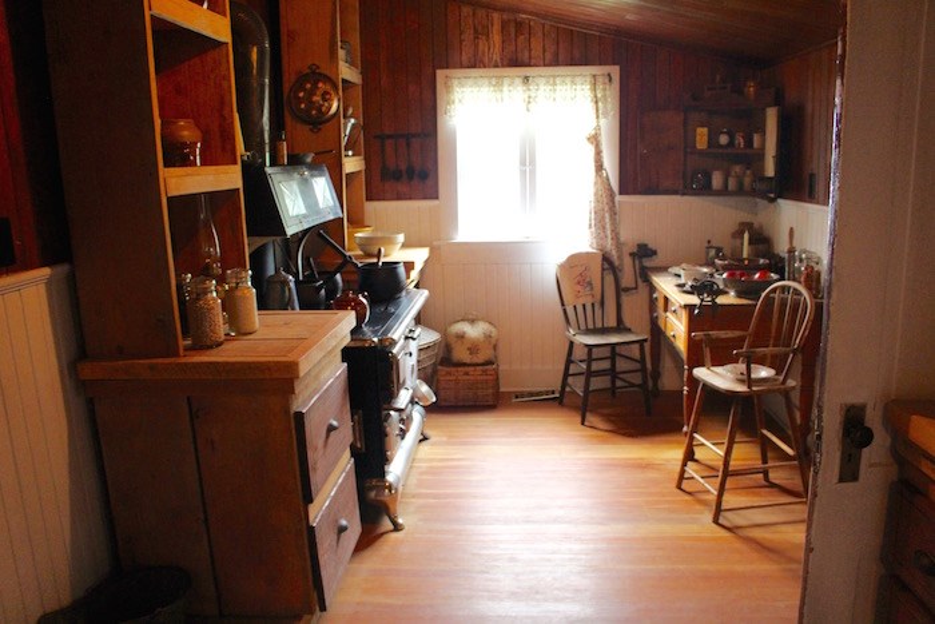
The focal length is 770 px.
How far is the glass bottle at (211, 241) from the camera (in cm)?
225.8
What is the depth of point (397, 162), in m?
4.770
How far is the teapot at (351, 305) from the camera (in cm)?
297.7
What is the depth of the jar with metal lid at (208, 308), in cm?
200.8
